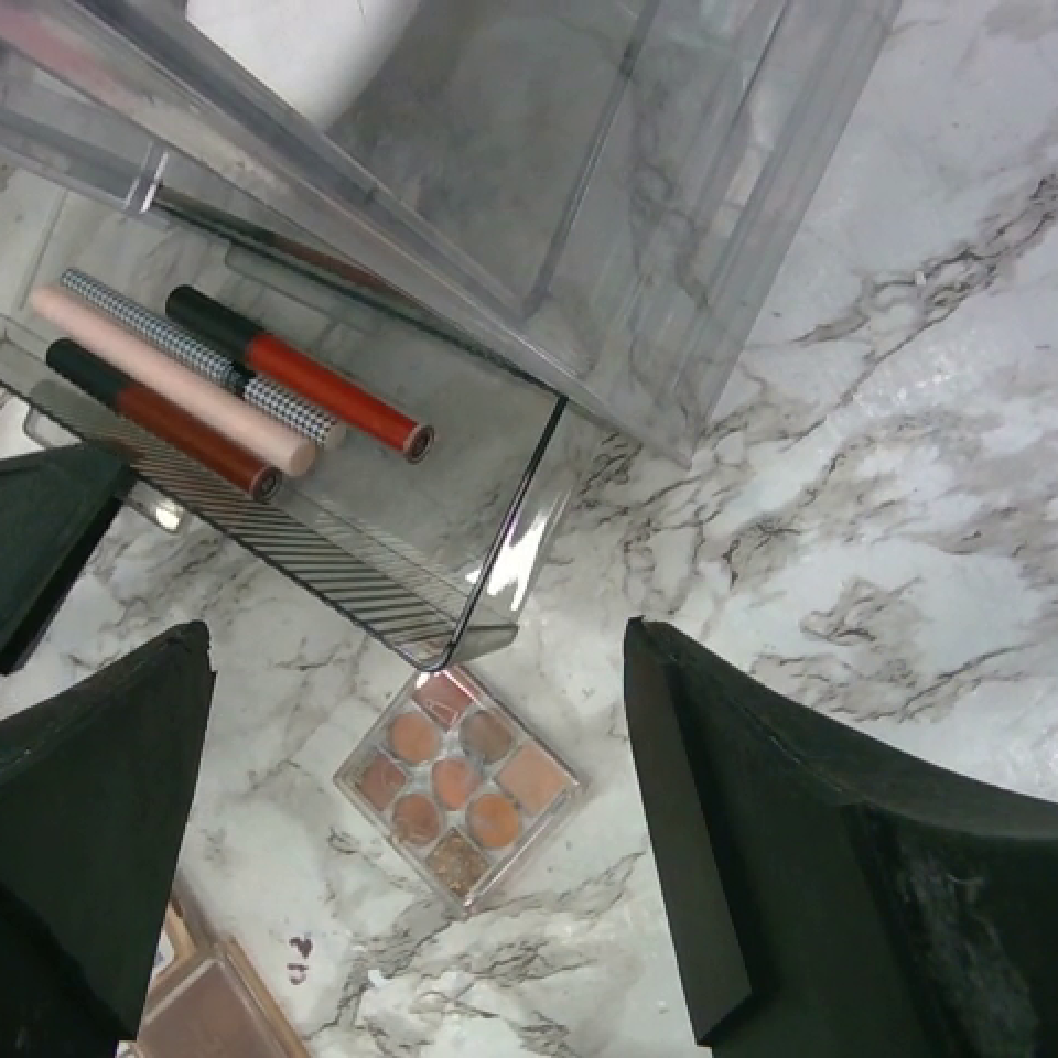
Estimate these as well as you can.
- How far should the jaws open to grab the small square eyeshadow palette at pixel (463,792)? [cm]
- 6.9 cm
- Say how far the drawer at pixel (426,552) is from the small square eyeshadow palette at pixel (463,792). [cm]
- 8.7 cm
